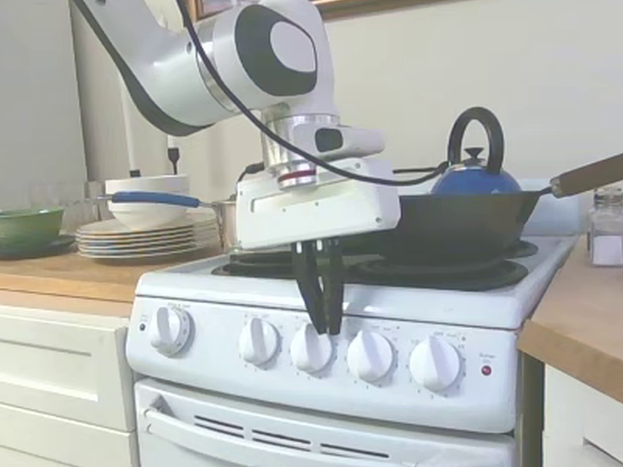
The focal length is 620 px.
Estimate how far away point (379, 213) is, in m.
0.58
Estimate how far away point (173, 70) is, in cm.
57.1
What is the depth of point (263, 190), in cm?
67.4
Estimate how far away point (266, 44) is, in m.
0.54
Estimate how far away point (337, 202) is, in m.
0.61
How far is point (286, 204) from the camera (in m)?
0.65
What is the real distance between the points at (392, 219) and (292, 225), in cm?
11.4
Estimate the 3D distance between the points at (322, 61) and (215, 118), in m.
0.13
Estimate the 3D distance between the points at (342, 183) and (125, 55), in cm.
23.9
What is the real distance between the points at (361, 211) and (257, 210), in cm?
14.3
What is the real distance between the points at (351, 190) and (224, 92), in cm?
15.2
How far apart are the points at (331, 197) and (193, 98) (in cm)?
16.4
